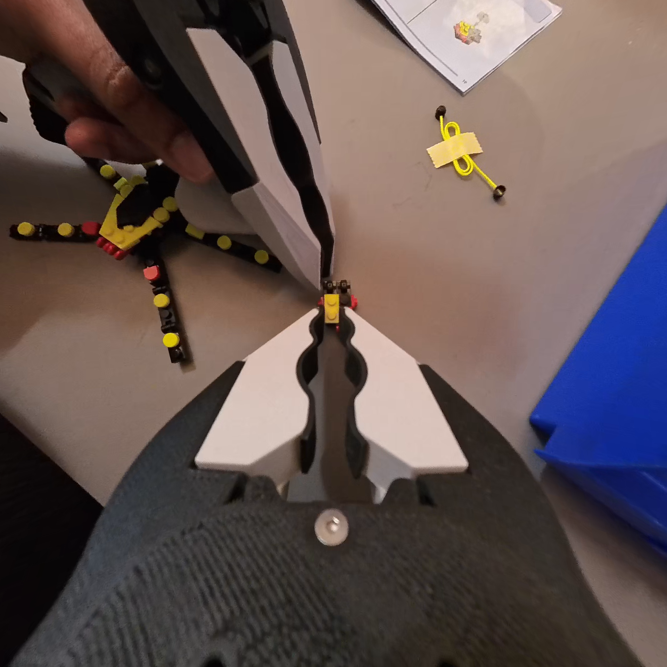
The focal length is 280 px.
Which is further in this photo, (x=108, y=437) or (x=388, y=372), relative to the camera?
(x=108, y=437)

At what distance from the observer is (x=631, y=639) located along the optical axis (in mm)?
144

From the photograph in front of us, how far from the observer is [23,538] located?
13.2 cm

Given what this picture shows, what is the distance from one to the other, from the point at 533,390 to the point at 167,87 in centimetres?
20.9

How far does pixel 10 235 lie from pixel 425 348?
0.257 m

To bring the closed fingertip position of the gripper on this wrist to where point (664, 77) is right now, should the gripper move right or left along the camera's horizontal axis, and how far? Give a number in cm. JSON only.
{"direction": "right", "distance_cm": 23.0}

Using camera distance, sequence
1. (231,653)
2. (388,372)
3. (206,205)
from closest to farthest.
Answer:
(231,653), (388,372), (206,205)

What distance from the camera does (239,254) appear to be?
16.7 cm

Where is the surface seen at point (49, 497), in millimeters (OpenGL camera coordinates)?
(-147, -85, -146)

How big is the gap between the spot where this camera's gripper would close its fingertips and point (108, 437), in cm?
14.5

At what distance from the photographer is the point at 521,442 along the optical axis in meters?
0.159

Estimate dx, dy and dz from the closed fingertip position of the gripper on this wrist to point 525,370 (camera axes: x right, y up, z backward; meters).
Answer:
(0.113, -0.036, -0.012)

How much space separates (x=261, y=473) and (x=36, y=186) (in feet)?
0.789

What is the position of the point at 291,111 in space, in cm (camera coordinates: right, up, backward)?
(-1.8, 9.5, -11.9)

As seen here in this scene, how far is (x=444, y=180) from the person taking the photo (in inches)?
7.17

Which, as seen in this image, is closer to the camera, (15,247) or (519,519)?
(519,519)

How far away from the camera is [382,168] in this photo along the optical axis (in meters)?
0.183

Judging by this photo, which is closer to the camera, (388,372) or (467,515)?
(467,515)

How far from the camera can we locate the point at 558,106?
19.1 centimetres

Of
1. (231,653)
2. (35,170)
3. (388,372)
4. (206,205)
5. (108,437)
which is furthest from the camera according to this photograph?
(35,170)

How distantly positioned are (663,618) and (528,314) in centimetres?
17.0

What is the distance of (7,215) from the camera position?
17.4 cm

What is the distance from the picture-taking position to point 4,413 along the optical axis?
0.157 m

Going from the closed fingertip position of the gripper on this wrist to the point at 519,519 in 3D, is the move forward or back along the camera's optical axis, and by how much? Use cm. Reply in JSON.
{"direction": "back", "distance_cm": 9.8}

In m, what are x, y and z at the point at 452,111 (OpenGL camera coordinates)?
(0.081, 0.150, -0.190)

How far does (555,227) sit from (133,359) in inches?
10.65

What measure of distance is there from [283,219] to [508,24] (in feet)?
0.791
